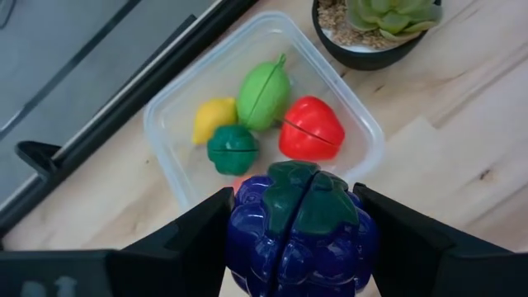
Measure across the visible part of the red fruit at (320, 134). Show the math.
Actual span ~ 5.3 cm
Endpoints: (285, 121), (342, 142)
Apparent span = sqrt((342 - 285)**2 + (142 - 121)**2) = 61 px
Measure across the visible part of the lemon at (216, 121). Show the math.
Actual span ~ 4.4 cm
Endpoints: (194, 121), (236, 121)
Apparent span = 236 - 194 = 42 px
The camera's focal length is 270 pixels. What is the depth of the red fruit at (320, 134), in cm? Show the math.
Depth = focal length * actual span / apparent span = 270 * 5.3 / 61 = 23.5 cm
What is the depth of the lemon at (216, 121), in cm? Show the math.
Depth = focal length * actual span / apparent span = 270 * 4.4 / 42 = 28.3 cm
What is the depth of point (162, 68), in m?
0.330
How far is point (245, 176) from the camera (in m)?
0.271
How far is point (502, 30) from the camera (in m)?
0.241
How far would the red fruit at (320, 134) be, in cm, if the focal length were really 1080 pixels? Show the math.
Depth = focal length * actual span / apparent span = 1080 * 5.3 / 61 = 93.8 cm
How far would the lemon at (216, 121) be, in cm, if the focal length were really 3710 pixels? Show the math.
Depth = focal length * actual span / apparent span = 3710 * 4.4 / 42 = 388.7 cm
